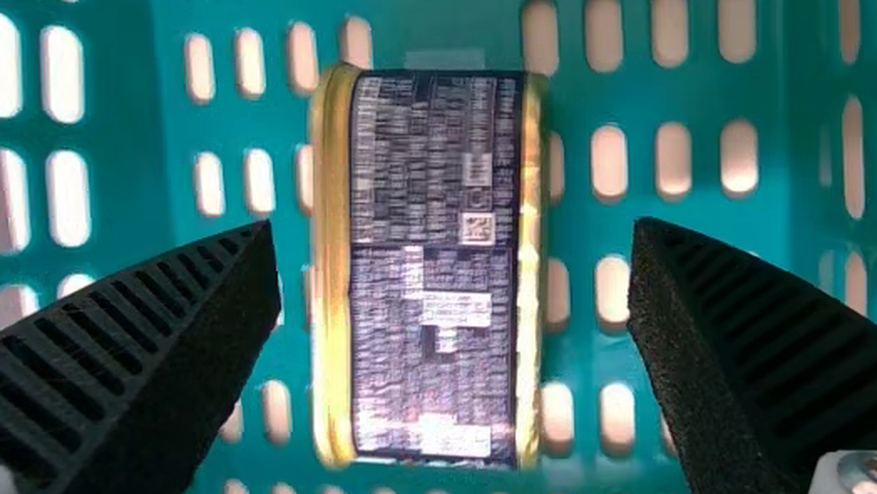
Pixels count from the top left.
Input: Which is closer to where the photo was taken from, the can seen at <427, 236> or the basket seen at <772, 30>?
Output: The closer one is the can.
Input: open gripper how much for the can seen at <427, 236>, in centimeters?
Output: I'd put it at 5.1 centimeters.
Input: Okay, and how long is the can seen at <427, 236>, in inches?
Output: I'd guess 3.5 inches.
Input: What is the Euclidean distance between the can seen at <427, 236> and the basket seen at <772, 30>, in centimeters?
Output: 11.3 centimeters or so.
